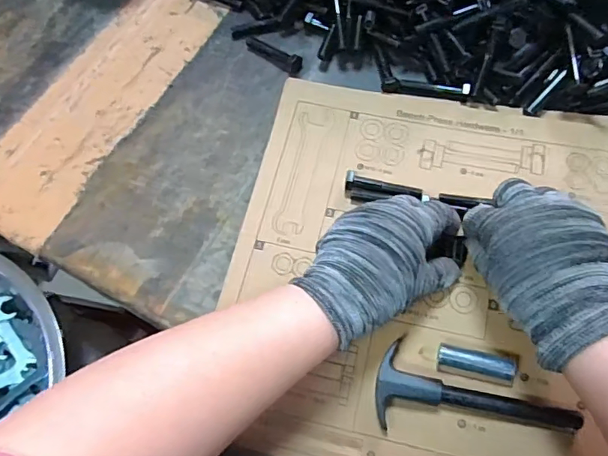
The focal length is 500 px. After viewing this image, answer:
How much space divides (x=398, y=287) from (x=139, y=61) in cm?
34.5

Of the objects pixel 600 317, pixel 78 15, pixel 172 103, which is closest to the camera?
pixel 600 317

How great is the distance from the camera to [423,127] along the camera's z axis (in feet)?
1.370

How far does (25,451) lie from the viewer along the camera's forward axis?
227 mm

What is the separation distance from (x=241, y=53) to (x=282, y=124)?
103mm

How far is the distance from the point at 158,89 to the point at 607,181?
1.294 feet

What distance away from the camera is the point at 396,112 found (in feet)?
1.398

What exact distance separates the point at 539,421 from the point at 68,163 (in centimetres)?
42.4

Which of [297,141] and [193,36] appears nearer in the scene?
[297,141]

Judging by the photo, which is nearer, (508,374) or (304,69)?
(508,374)

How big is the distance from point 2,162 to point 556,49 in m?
0.495

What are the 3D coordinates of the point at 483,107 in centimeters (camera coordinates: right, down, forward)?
(15.7, -10.5, 43.1)

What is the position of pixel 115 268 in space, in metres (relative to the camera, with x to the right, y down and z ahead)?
(-0.151, 0.033, 0.410)

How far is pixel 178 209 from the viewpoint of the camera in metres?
0.425

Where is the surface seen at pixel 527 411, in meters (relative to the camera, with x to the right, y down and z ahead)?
(0.146, 0.120, 0.322)

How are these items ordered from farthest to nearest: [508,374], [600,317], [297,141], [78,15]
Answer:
[78,15]
[297,141]
[508,374]
[600,317]

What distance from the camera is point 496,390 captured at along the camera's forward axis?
330mm

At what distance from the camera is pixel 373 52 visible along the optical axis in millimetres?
463

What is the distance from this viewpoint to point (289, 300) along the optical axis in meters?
0.294

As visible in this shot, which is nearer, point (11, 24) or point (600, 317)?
point (600, 317)

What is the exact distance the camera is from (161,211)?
42.8cm

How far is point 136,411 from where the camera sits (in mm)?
244

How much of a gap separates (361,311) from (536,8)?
300 mm
